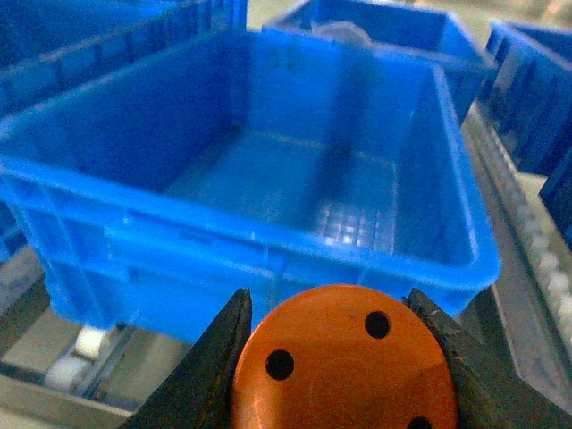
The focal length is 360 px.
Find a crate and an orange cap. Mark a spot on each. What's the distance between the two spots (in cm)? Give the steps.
Crate: pixel (432, 36), depth ≈ 87.8 cm
Orange cap: pixel (340, 357), depth ≈ 7.1 cm
Gap in the image plane ≈ 59.4 cm
Depth gap = 87.8 - 7.1 = 80.7 cm
Straight-line distance = √(gap in the image plane² + depth gap²) = √(59.4² + 80.7²) = 100.2 cm
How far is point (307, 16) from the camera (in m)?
0.770
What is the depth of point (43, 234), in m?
0.241
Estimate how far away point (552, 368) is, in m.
0.316
